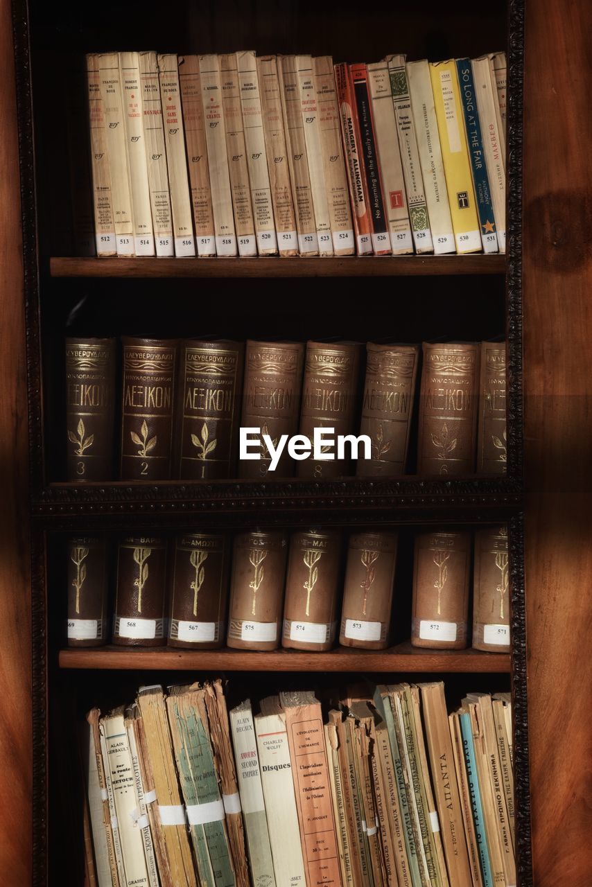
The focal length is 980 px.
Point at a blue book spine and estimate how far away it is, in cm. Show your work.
Location: (477, 156)
Edge pixels: (462, 59), (491, 252)
Apparent size = √((491 − 462)² + (252 − 59)²) = 195 px
Real size ≈ 18.0 cm
Distance = focal length × real size ÷ apparent size = 980 × 18.0 ÷ 195 = 90.5 cm
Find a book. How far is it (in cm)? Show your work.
Location: (156, 154)
Edge pixels: (148, 53), (165, 255)
Apparent size = √((165 − 148)² + (255 − 53)²) = 203 px
Real size ≈ 18.7 cm
Distance = focal length × real size ÷ apparent size = 980 × 18.7 ÷ 203 = 90.3 cm
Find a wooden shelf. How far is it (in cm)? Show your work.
Location: (277, 269)
Edge pixels: (50, 269), (504, 265)
Apparent size = √((504 − 50)² + (269 − 265)²) = 454 px
Real size ≈ 41.5 cm
Distance = focal length × real size ÷ apparent size = 980 × 41.5 ÷ 454 = 89.6 cm
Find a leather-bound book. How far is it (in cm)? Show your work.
Location: (89, 409)
Edge pixels: (89, 339), (89, 480)
Apparent size = 480 − 339 = 141 px
Real size ≈ 13.0 cm
Distance = focal length × real size ÷ apparent size = 980 × 13.0 ÷ 141 = 90.4 cm
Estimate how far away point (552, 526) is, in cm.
88.3
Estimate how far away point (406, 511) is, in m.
0.89
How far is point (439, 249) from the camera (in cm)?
91.1
